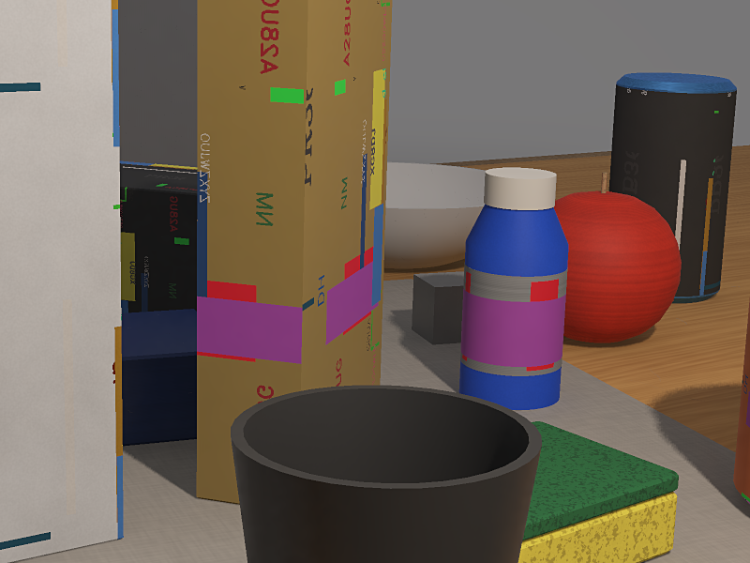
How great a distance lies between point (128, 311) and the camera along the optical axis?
732mm

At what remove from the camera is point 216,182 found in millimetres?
492

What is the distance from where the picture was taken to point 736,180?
125.3cm

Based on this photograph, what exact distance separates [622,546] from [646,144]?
15.01 inches

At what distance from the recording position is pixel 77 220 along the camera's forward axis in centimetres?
45.2

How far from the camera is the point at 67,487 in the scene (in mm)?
469

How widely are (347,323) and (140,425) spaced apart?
0.308 ft

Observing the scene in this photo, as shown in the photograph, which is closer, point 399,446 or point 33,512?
point 399,446

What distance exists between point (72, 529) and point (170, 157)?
4936mm

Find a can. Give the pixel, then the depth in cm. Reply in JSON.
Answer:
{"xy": [679, 164], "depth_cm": 80.4}

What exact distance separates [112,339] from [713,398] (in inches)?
11.95

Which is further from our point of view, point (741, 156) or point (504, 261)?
point (741, 156)

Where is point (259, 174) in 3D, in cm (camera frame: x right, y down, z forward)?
(-3.8, -3.5, 48.7)

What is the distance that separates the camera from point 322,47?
1.594 feet

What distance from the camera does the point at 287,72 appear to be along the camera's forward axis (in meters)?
0.476

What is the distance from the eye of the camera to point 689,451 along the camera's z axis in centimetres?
58.3

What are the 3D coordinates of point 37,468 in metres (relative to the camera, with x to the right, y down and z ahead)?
(-0.105, 0.058, 0.461)

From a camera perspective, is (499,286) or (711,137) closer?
(499,286)
